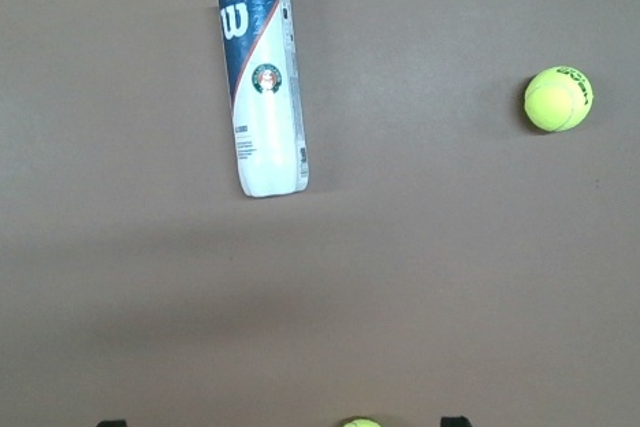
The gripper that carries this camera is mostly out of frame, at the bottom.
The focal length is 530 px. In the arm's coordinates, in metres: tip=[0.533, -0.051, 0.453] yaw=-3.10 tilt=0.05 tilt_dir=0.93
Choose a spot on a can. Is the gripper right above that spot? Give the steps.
Can: at (255, 6)
Spot straight below the gripper: (318, 225)
Error right in the picture ~ -0.056 m
Error up in the picture ~ 0.224 m
Picture right, in the arm's axes = (cos(yaw), sin(yaw)) = (cos(-3.10), sin(-3.10)) = (-0.999, -0.042)
Picture up, in the arm's axes = (-sin(yaw), cos(yaw)) = (0.042, -0.999)
Move = error right * picture right + error up * picture up = -0.056 * (-0.999, -0.042) + 0.224 * (0.042, -0.999) = (0.065, -0.221) m
Target = tip + move = (0.533, -0.051) + (0.065, -0.221) = (0.598, -0.272) m
Distance to move = sqrt(0.065**2 + (-0.221)**2) = 0.230 m
Lined up (within 0.02 m)? 0.230 >= 0.02, so no
